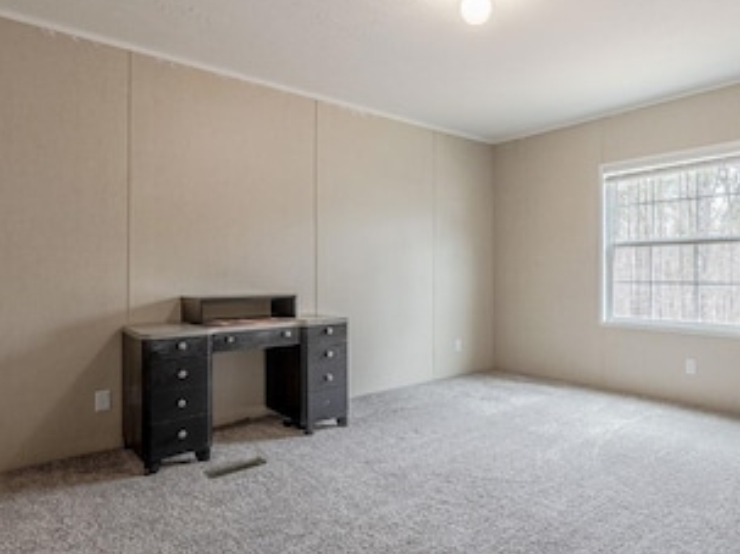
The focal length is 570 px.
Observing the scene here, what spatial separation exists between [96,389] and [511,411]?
2725 mm

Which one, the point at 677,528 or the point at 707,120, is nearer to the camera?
the point at 677,528

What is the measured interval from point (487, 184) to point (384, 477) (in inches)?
140

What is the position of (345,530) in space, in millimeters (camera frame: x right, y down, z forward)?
(-64, 1074, 2485)

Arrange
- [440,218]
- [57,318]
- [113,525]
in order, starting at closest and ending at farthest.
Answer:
[113,525] < [57,318] < [440,218]

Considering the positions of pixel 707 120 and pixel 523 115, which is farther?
pixel 523 115

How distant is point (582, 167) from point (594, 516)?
132 inches

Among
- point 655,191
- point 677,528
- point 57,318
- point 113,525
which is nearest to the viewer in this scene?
point 677,528

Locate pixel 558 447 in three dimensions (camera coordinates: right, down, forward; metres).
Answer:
(1.18, 1.04, 3.33)

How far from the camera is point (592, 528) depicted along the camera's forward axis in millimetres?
2312

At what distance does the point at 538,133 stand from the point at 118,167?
356cm

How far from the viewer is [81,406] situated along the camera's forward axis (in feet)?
12.2

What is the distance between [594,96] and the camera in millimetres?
4239

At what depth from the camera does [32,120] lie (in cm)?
355

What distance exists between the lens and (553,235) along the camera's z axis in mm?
5179

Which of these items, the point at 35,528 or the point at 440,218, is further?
the point at 440,218

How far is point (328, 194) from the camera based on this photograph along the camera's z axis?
4.70 meters

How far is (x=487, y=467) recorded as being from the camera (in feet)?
10.2

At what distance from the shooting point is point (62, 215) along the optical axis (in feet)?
12.0

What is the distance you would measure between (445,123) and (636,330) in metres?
2.53

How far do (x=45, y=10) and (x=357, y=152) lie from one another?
2.23 m

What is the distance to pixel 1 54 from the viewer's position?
3468 millimetres

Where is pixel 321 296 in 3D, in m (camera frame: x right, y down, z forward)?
(-0.31, 0.15, 4.68)
